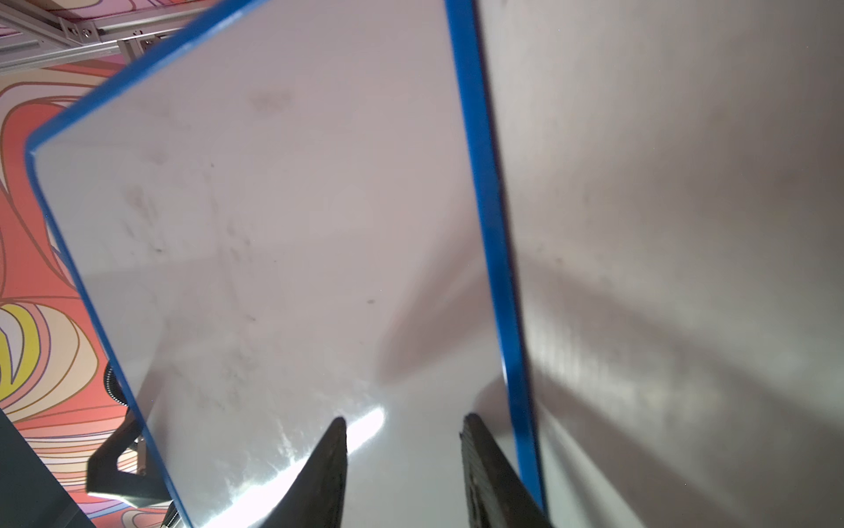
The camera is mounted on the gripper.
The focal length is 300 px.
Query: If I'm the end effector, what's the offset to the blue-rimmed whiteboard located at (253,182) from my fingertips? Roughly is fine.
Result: Left: 6 centimetres / up: 7 centimetres / forward: 4 centimetres
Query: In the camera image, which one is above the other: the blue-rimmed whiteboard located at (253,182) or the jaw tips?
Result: The blue-rimmed whiteboard located at (253,182)
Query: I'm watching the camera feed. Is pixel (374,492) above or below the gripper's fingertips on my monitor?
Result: Below
